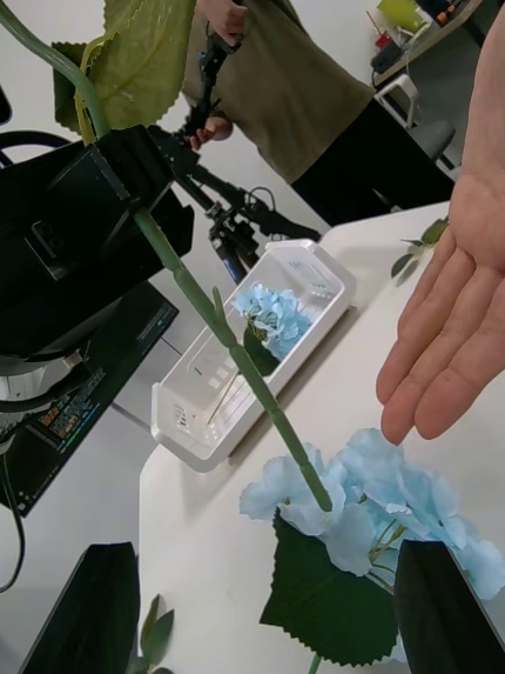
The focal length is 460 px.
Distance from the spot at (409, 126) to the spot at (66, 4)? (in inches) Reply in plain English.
A straight line from the spot at (66, 4) to the spot at (409, 126) would be 66.2 in long.
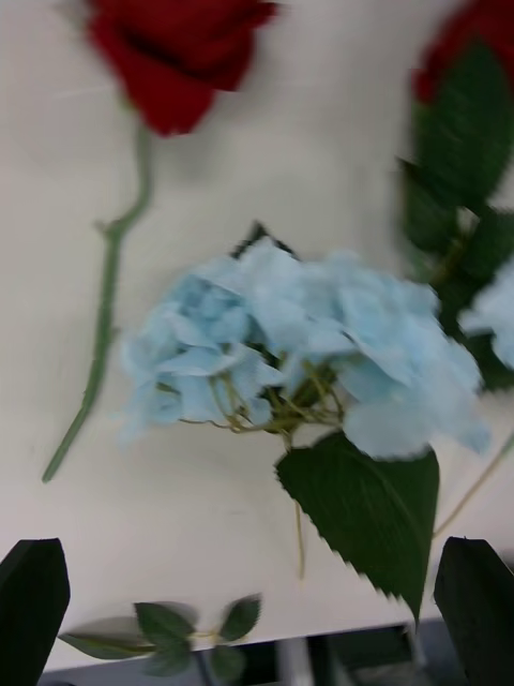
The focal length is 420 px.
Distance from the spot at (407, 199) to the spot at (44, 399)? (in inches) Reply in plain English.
A straight line from the spot at (44, 399) to the spot at (407, 199) would be 9.3 in long.
